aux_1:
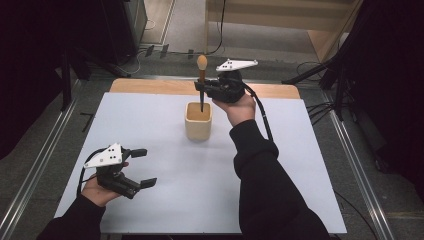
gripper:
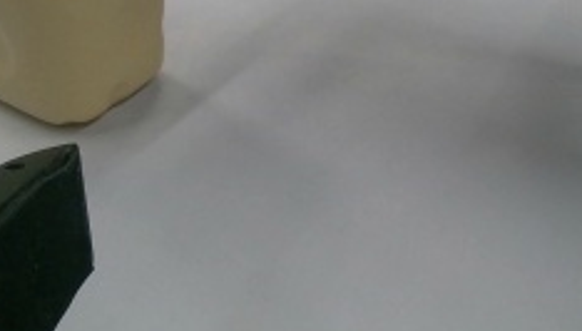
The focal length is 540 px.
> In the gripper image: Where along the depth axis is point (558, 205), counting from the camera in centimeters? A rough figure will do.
28 centimetres.
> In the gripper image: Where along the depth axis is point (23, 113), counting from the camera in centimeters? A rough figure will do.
27 centimetres.
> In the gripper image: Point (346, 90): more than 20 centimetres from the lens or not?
Yes.
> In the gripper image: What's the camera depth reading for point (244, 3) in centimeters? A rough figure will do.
39 centimetres.
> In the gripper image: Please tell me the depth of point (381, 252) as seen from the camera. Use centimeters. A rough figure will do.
24 centimetres.
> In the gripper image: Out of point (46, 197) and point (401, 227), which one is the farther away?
Point (401, 227).
